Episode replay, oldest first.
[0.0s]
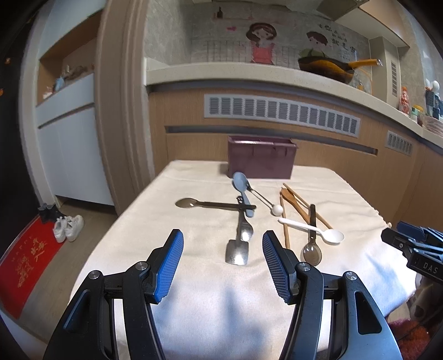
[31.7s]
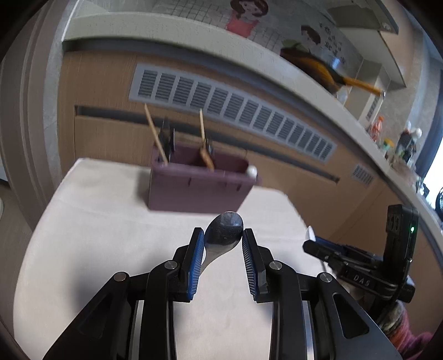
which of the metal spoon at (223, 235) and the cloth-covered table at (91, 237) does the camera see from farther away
the cloth-covered table
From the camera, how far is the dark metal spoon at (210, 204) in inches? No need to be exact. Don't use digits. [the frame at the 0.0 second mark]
thirteen inches
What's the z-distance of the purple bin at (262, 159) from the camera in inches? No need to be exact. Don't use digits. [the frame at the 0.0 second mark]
seventeen inches
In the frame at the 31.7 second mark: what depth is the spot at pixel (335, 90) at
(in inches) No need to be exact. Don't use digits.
twenty inches
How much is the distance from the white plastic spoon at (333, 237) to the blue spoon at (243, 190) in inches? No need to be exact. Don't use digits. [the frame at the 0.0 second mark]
nine inches
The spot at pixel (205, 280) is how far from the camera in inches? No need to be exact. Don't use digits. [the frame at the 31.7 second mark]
nine inches
